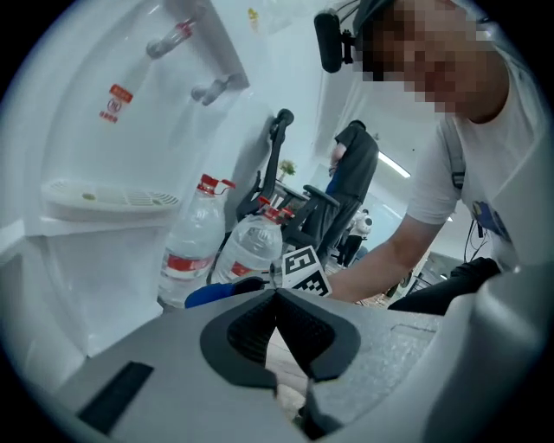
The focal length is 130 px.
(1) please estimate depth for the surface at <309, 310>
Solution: 0.069 m
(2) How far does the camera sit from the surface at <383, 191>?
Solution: 3.782 m
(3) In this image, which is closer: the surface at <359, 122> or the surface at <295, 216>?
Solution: the surface at <295, 216>
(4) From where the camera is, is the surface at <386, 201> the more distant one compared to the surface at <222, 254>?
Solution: yep
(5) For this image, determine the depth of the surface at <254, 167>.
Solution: 1.039 m
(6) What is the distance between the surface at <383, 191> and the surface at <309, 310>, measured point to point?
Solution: 5.376 m
